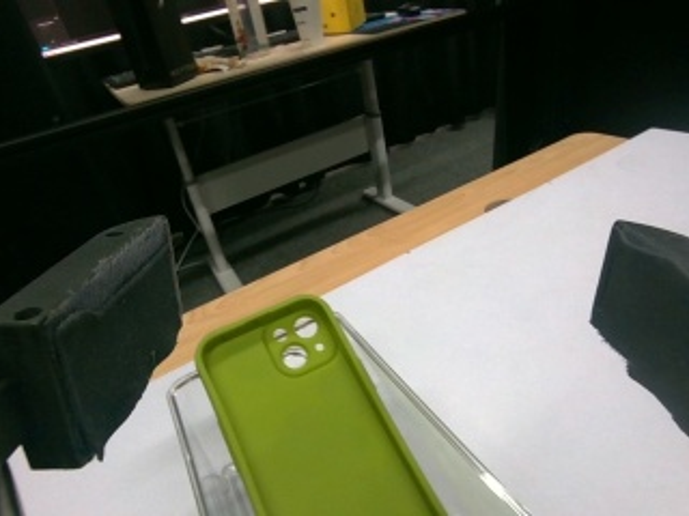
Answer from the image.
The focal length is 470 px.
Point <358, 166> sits 243.4 cm from the camera.
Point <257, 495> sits 20.8 cm from the camera.
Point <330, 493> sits 21.4 cm from the camera.
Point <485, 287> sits 38.0 cm from the camera.
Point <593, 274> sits 36.9 cm from the camera.
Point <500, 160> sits 153.9 cm from the camera.
